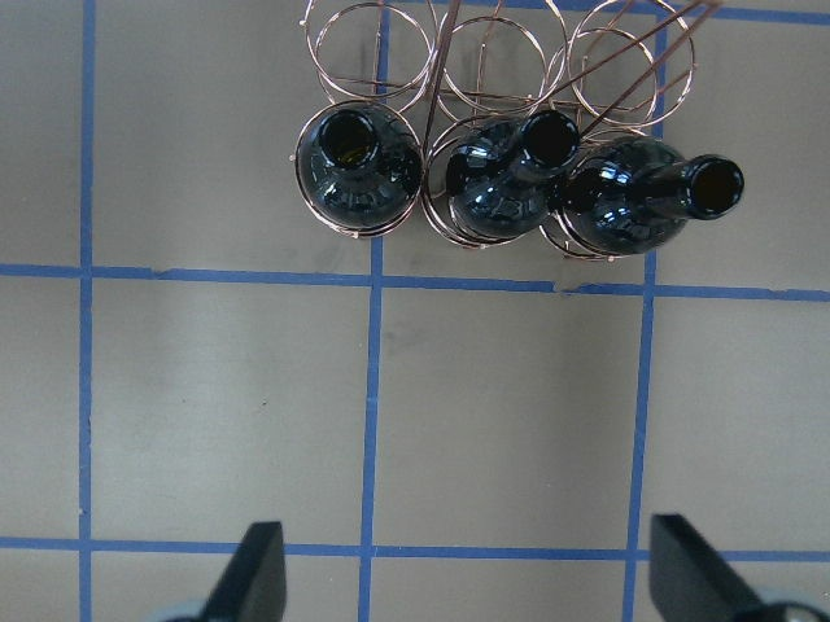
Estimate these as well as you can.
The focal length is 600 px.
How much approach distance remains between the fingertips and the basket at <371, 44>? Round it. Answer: Roughly 36 cm
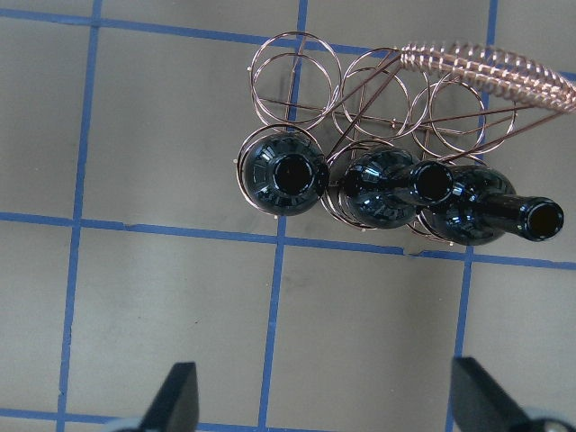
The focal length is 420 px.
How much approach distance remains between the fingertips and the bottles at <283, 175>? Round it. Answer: Roughly 10 cm
